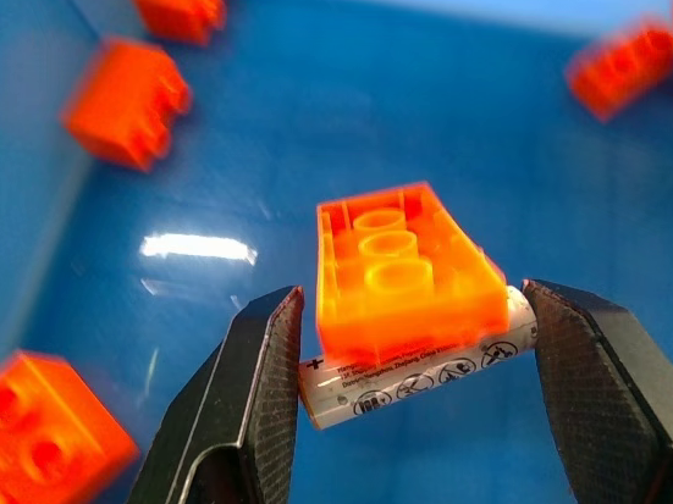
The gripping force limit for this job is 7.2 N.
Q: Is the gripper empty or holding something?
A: Holding something
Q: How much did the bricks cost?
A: Can't tell from the photo
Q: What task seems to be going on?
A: A gripper seems to be picking up objects from a blue surface.
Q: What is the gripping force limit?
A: 7.2 N
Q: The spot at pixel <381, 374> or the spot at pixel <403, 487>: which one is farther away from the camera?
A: The spot at pixel <403, 487>
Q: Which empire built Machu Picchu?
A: The Inca Empire
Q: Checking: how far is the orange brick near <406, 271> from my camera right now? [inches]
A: 3.7 inches
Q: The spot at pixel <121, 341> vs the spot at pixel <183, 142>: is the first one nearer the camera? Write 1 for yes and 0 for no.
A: 1
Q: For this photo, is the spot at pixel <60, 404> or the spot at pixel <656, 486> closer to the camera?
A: The spot at pixel <656, 486>
